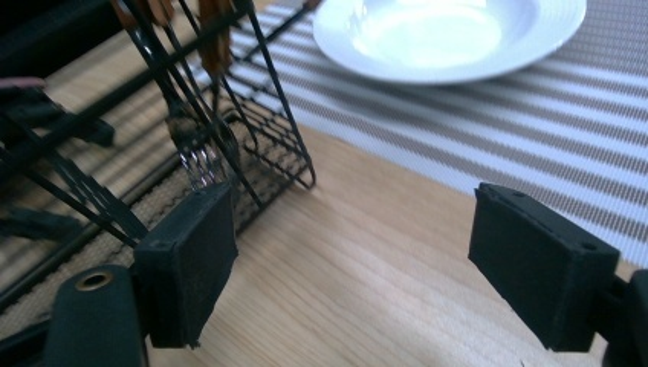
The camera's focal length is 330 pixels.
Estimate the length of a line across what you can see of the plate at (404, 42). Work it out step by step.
Actual size ≈ 17.7 cm
Edges: (317, 42), (564, 42)
Size in the image = 564 - 317 = 247 px
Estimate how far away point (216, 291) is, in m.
0.081
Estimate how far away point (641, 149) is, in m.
0.199
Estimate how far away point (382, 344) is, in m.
0.164
